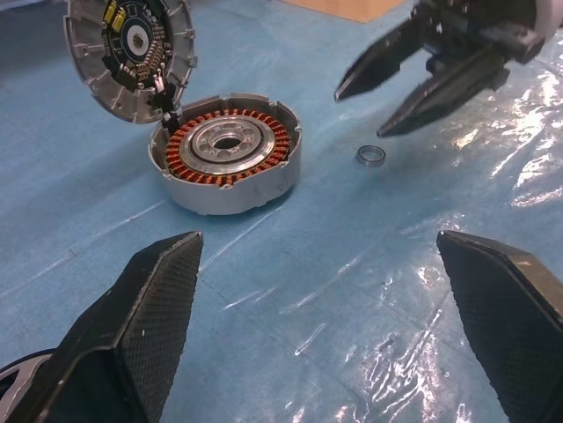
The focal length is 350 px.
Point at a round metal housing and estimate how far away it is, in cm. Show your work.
Position in the image: (231, 160)
Endpoints: (162, 176), (300, 130)
Apparent span = sqrt((300 - 162)^2 + (176 - 130)^2) = 145 px
True span ≈ 8.6 cm
Depth = focal length * true span / apparent span = 350 * 8.6 / 145 = 20.8 cm
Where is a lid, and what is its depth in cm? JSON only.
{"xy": [126, 43], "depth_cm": 19.6}
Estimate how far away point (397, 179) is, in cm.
21.9
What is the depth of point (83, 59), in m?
0.17
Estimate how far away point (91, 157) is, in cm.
24.2
